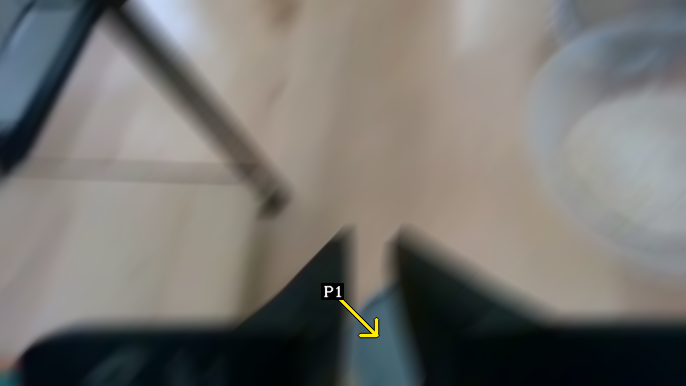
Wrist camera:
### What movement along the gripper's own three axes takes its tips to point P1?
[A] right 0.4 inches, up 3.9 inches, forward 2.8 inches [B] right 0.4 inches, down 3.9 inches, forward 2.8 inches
B

